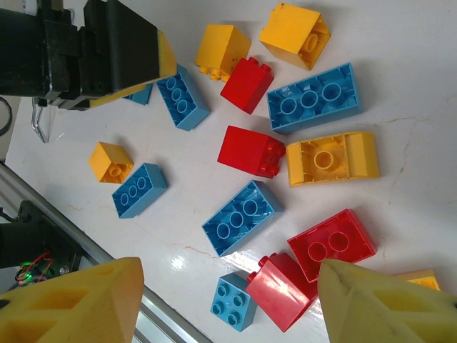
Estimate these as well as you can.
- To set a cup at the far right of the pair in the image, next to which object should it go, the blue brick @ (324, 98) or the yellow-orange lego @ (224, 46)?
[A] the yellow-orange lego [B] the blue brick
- [B] the blue brick
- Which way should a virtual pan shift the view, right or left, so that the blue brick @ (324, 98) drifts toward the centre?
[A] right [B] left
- [A] right
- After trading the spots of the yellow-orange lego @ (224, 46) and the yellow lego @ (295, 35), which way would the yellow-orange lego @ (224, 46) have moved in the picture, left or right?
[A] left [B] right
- [B] right
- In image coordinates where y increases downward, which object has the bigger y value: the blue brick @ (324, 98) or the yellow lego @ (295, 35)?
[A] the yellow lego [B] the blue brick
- [B] the blue brick
